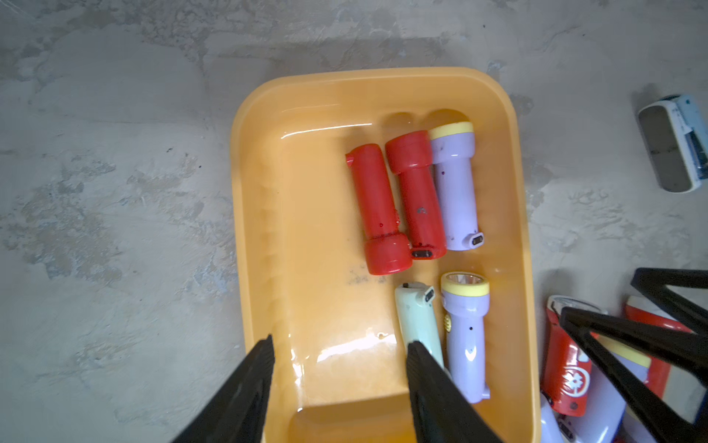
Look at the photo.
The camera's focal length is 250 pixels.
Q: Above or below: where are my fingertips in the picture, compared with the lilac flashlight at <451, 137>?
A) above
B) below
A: B
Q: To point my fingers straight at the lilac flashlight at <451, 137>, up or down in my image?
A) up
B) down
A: A
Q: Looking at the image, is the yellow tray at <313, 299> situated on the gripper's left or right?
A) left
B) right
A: A
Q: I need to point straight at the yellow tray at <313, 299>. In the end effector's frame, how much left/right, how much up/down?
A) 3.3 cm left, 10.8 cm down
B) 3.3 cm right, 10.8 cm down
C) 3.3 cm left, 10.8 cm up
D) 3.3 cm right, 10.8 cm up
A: A
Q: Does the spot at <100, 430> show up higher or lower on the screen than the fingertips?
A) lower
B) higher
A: A
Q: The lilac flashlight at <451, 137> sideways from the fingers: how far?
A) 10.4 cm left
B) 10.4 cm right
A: B
